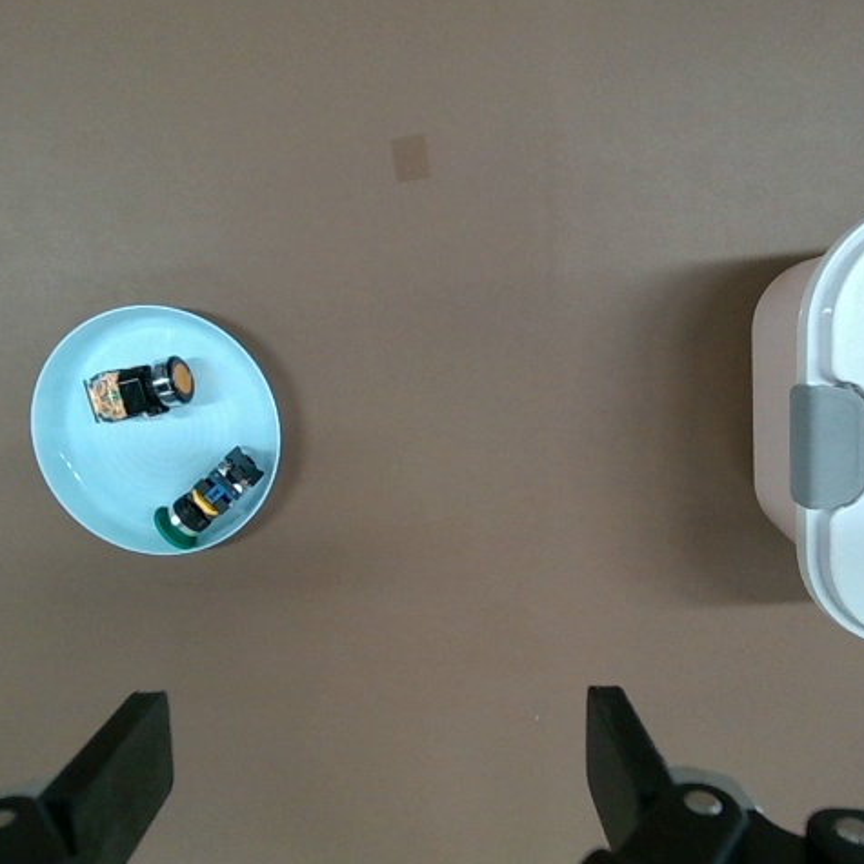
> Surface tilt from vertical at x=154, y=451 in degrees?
90°
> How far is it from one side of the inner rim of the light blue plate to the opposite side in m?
0.18 m
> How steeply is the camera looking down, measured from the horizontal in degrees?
79°
